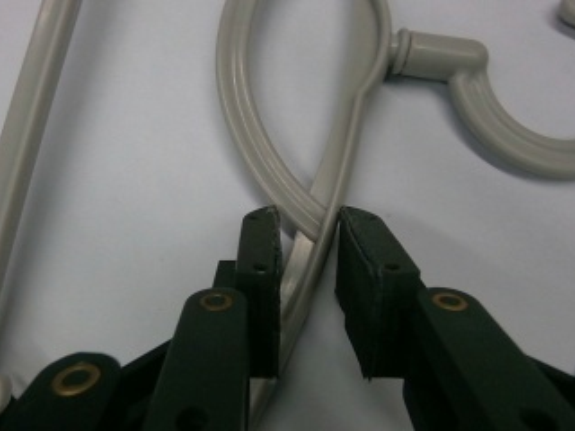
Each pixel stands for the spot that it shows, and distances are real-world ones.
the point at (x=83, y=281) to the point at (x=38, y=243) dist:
19 mm
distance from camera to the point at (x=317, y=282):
91 mm
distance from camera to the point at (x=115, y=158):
119 mm
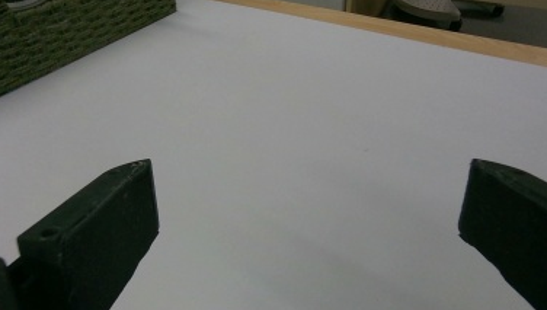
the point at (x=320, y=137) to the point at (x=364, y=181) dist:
61 mm
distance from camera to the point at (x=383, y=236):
217 mm
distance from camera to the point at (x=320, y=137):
291 mm
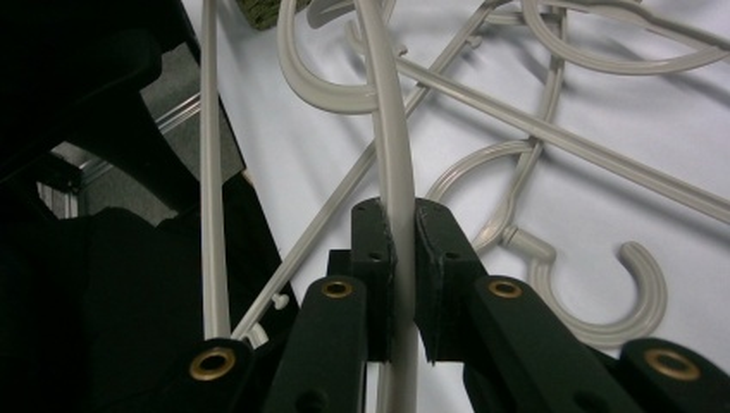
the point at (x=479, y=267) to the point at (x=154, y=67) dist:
413 mm
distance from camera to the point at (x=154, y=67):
378 mm
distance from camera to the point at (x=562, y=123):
241 mm
